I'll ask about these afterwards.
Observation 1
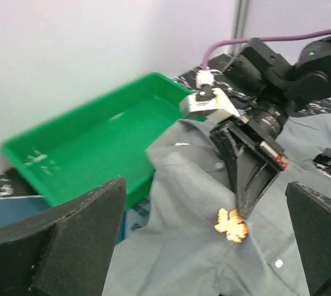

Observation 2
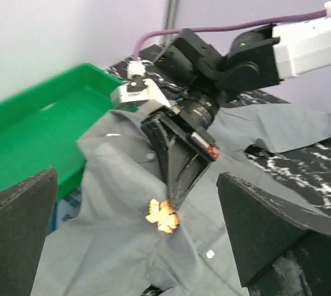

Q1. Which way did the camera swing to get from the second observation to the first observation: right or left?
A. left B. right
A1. A. left

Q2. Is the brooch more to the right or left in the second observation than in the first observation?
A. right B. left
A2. B. left

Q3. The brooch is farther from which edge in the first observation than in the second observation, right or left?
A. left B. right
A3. A. left

